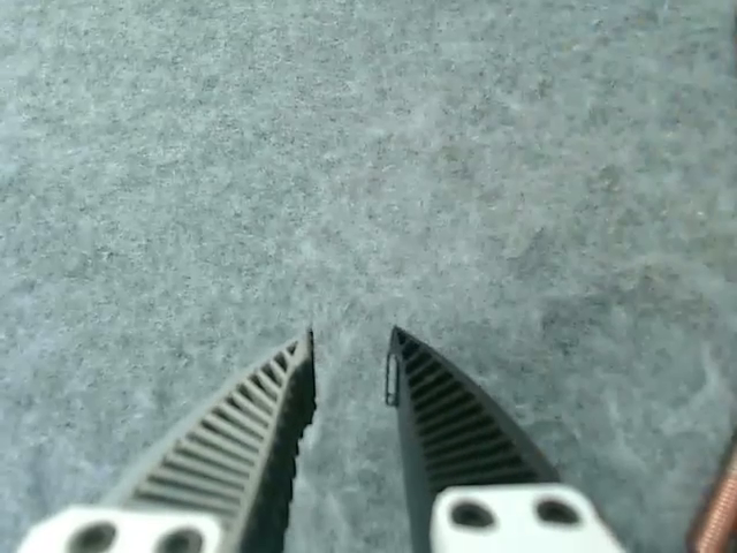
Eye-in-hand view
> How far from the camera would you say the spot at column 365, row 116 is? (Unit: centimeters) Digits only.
23.2
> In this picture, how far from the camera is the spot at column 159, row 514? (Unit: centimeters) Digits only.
7.2
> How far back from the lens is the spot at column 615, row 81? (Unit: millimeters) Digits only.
232
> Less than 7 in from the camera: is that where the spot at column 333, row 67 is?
no
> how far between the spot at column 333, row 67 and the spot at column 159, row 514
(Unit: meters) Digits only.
0.218
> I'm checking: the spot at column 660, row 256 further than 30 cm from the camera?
no
